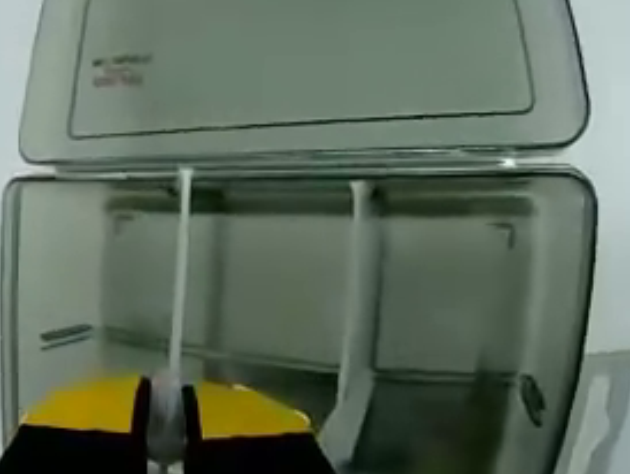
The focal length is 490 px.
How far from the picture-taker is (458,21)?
0.113m

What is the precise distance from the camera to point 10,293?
0.433ft

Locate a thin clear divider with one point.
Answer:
[178, 265]

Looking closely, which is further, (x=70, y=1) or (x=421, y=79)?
(x=70, y=1)

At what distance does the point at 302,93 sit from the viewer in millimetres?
122

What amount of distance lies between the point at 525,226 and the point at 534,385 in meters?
0.048

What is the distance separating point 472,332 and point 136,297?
4.59 inches

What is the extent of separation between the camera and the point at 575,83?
0.100m

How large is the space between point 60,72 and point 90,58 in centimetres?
1.2

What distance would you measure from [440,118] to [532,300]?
0.064 meters

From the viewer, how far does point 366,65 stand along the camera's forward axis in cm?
11.8

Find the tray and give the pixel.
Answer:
[47,291]

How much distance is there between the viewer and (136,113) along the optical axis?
0.134 meters

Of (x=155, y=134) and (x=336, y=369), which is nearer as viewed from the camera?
(x=155, y=134)

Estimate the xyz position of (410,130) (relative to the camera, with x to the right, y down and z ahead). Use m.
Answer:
(0.024, -0.024, 0.113)

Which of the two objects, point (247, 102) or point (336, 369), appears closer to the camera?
point (247, 102)

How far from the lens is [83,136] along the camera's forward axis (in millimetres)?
137

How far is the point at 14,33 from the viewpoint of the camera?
0.186m

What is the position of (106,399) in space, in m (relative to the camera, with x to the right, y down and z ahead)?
(-0.042, 0.036, 0.093)
